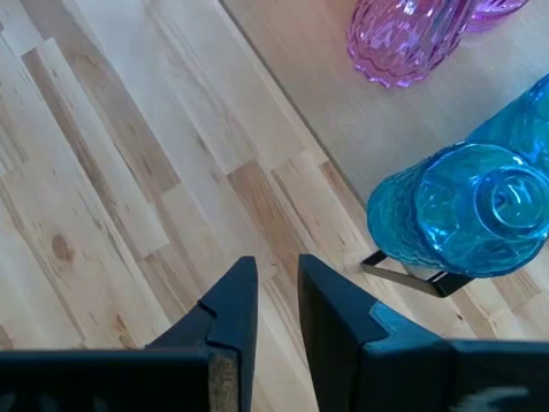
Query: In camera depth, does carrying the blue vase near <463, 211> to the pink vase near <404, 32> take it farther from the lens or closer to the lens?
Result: farther
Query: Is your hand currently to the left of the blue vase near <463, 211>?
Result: yep
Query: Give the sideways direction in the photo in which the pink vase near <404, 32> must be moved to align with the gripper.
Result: left
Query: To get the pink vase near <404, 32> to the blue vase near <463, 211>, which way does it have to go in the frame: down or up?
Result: down
